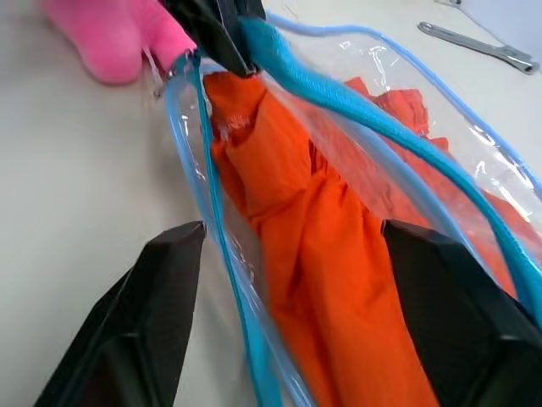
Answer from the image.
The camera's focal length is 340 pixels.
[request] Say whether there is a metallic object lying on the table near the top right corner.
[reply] Yes, there is.
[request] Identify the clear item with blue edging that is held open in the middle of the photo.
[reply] It is a transparent plastic pouch with blue trim.
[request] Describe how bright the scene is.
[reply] Well lit and fairly bright.
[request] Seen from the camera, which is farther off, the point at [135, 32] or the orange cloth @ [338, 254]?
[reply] point at [135, 32]
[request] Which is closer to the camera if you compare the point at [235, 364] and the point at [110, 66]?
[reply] point at [235, 364]
